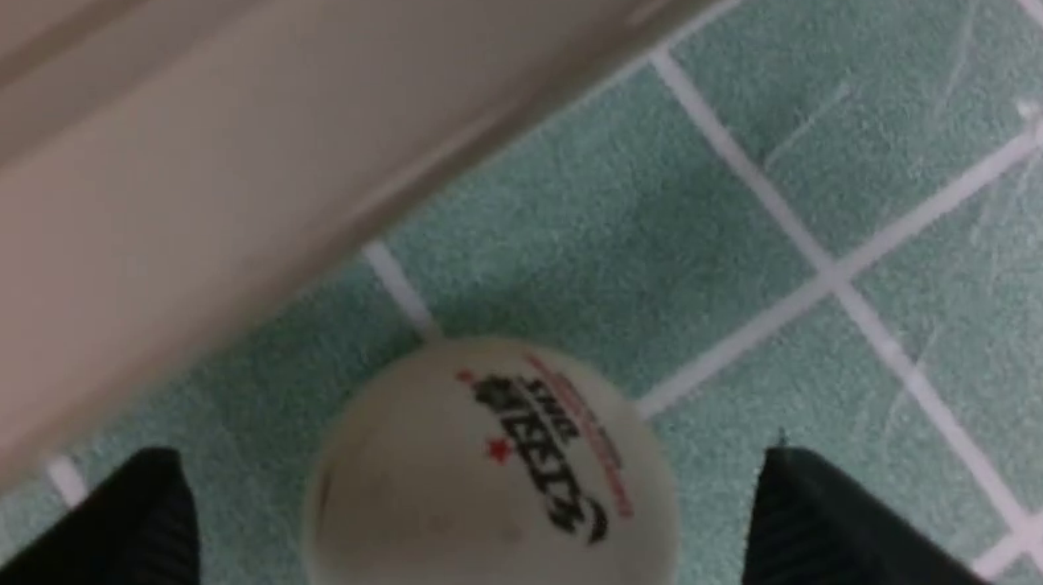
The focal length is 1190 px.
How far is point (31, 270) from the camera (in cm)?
6.2
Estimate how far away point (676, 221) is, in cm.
15.9
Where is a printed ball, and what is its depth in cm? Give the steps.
Pixel: (495, 519)
Opposite edges: (302, 513), (678, 513)
Apparent size = 678 - 302 = 376 px
Physical size ≈ 3.8 cm
Distance from the camera = focal length · physical size / apparent size = 1190 · 3.8 / 376 = 12.0 cm
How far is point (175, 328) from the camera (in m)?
0.06
